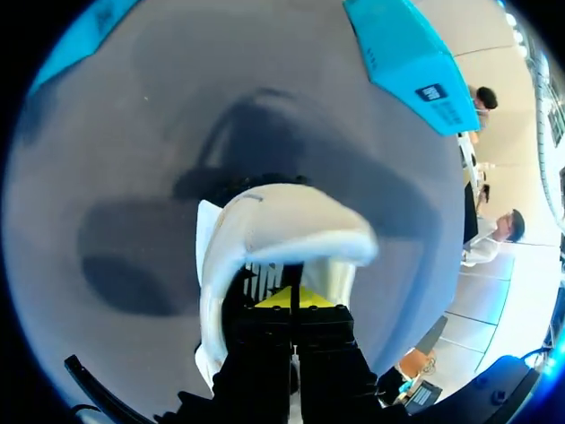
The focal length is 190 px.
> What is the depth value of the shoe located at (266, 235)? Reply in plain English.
Close to 6.1 centimetres.
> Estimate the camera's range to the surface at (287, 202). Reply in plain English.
It's roughly 6.9 centimetres from the lens.
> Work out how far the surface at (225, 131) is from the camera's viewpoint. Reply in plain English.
Somewhere near 15.1 centimetres.
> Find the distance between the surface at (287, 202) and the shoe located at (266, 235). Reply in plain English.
1.5 centimetres
